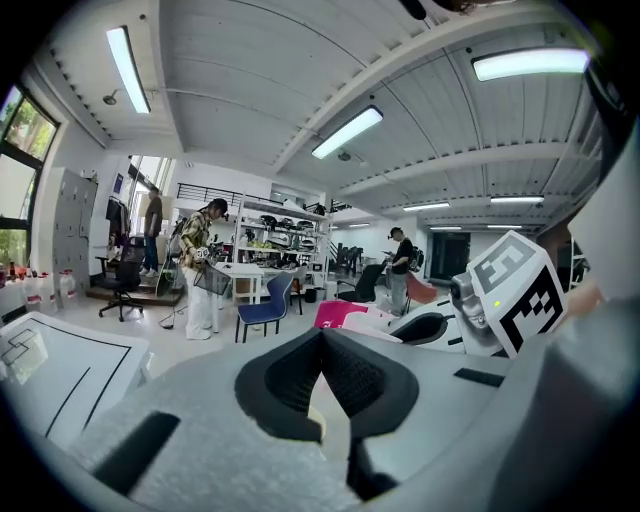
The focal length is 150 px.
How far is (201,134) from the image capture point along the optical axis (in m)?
1.787

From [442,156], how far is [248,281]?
404.5 centimetres

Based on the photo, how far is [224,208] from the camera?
58.28 inches

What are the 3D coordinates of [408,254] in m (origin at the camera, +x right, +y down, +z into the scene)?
(1.552, 0.009, 2.468)

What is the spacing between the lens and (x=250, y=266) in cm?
209.9

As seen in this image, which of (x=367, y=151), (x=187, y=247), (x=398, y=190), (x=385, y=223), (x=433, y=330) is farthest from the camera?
(x=385, y=223)

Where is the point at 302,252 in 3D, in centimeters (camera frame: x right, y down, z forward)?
(-37.4, -3.1, 307.5)

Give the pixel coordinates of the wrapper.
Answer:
(340,312)

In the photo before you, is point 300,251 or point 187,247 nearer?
point 187,247

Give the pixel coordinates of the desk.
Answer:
(50, 359)

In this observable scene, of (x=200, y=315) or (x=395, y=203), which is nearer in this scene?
(x=200, y=315)

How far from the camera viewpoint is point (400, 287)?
8.333 feet

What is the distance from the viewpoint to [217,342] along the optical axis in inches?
51.96

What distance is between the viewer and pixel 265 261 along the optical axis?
2919 mm

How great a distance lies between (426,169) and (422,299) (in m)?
2.500

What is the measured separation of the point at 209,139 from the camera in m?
1.968

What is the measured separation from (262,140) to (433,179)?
352.4cm

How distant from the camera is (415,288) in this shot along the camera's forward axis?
2701 millimetres

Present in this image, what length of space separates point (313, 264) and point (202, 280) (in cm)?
243.2
